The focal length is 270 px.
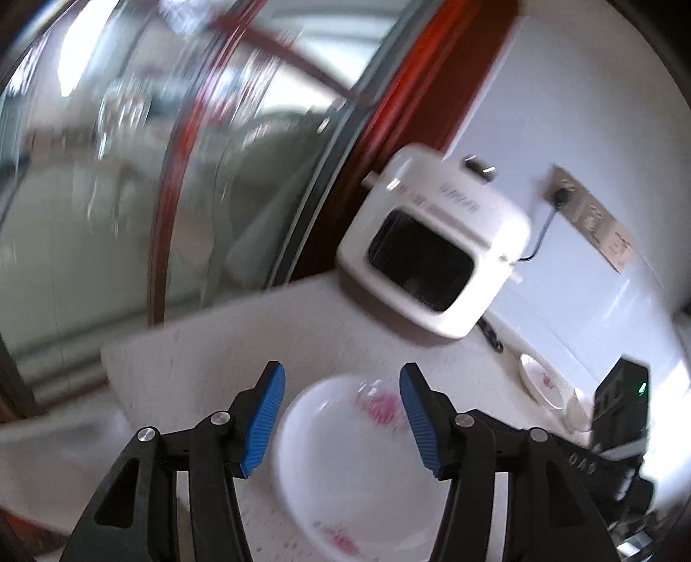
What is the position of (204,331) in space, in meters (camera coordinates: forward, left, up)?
(0.191, 0.108, -0.027)

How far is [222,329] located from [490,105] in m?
0.651

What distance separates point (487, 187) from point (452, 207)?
47mm

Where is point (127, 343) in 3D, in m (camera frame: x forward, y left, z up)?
(0.143, 0.153, -0.033)

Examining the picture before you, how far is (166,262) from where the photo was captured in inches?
11.50

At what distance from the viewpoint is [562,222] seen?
0.400 m

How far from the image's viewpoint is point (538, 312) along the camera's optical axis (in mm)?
470

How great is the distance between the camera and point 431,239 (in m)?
0.267

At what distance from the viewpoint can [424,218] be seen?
264 millimetres

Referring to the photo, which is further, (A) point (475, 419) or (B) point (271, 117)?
(B) point (271, 117)

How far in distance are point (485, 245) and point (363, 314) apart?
0.163 meters

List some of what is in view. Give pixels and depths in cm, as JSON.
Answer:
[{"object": "wall socket", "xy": [561, 194], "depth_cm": 37.6}]

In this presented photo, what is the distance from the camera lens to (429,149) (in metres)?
0.465

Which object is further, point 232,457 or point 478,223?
point 478,223

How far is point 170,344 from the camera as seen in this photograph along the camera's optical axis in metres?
0.165

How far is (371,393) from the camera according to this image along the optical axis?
0.676ft

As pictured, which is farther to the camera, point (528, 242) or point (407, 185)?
point (528, 242)

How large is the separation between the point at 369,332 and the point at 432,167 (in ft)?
0.644
